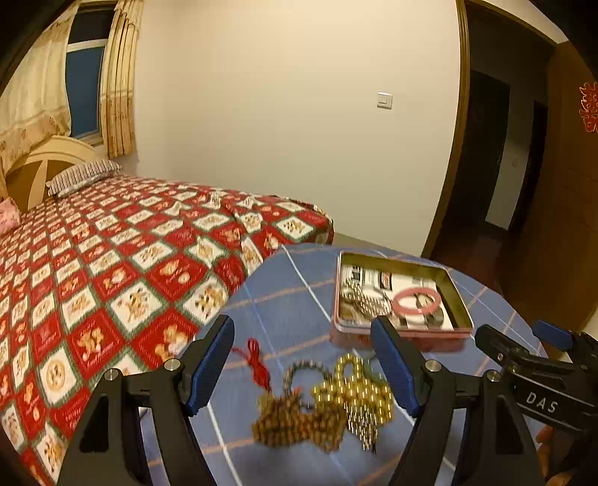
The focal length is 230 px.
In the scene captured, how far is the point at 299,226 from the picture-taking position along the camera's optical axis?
0.553 m

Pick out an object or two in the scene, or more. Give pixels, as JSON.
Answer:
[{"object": "red cord", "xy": [260, 374]}]

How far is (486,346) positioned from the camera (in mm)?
111

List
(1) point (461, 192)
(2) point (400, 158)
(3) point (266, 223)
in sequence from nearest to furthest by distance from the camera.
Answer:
(3) point (266, 223) → (2) point (400, 158) → (1) point (461, 192)

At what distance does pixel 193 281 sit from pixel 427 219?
140.2cm

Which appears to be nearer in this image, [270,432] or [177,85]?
[270,432]

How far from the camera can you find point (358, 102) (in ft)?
3.691

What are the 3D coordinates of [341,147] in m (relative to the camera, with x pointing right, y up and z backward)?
(0.251, 0.688, -1.308)

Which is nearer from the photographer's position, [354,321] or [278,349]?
[278,349]

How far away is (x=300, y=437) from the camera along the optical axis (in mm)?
166

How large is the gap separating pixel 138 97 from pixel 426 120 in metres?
2.374

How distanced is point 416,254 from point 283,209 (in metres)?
1.189

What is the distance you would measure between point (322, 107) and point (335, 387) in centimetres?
147.9

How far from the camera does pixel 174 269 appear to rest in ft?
1.183

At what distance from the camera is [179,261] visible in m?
0.379

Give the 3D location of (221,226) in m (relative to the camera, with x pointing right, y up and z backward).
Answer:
(-0.180, 0.071, -0.496)

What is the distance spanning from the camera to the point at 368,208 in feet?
4.728

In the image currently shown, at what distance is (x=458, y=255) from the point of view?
5.777ft
